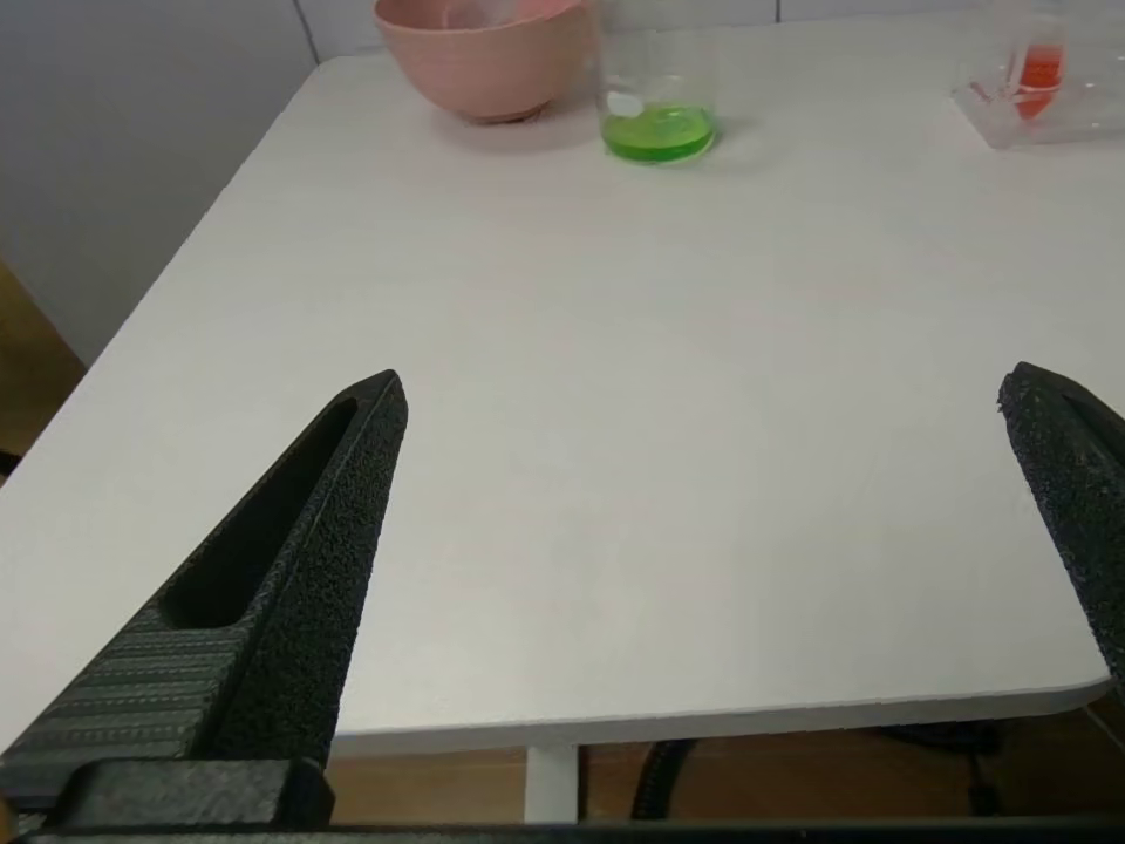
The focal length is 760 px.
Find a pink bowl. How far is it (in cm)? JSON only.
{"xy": [492, 72], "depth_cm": 48.4}
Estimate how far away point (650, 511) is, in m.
0.281
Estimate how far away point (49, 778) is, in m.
0.060
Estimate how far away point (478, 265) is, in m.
0.398
